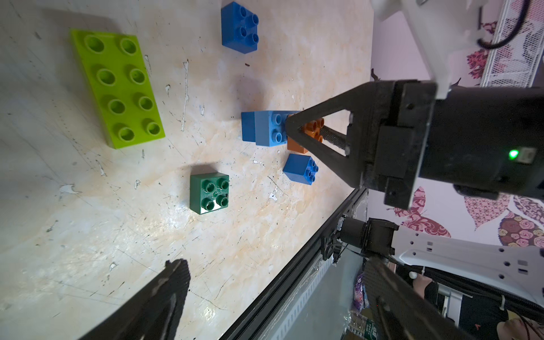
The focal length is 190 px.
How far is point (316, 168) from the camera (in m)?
0.294
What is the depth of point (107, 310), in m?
0.143
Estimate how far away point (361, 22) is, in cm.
48.9
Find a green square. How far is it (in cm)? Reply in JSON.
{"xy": [208, 199], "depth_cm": 17.7}
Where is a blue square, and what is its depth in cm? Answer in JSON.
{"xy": [238, 20], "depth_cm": 18.0}
